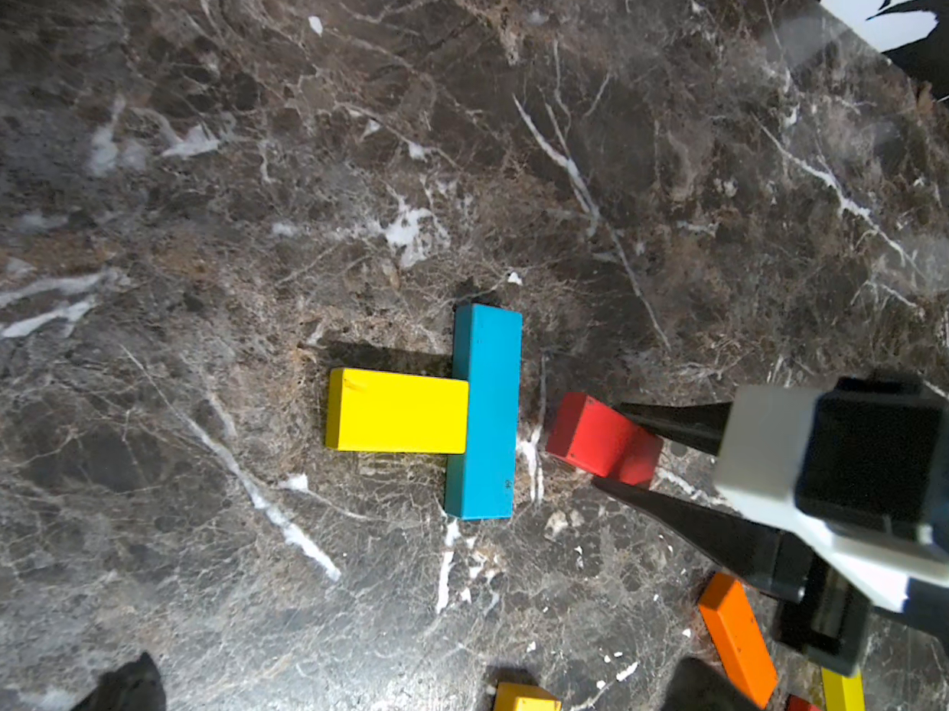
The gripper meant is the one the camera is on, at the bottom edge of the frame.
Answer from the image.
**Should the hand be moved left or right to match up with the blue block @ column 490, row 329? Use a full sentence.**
With the gripper as reference, the blue block @ column 490, row 329 sits to the right.

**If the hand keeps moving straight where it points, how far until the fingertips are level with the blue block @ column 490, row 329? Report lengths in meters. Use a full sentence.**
Measured along the approach axis, the fingertips are short of the blue block @ column 490, row 329 by 0.157 m.

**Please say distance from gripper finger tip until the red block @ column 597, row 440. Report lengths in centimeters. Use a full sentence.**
The separation between the fingertips and the red block @ column 597, row 440 measures 17.2 cm.

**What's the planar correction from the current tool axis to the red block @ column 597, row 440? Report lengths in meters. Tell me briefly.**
It's 0.090 m to the right and 0.039 m down.

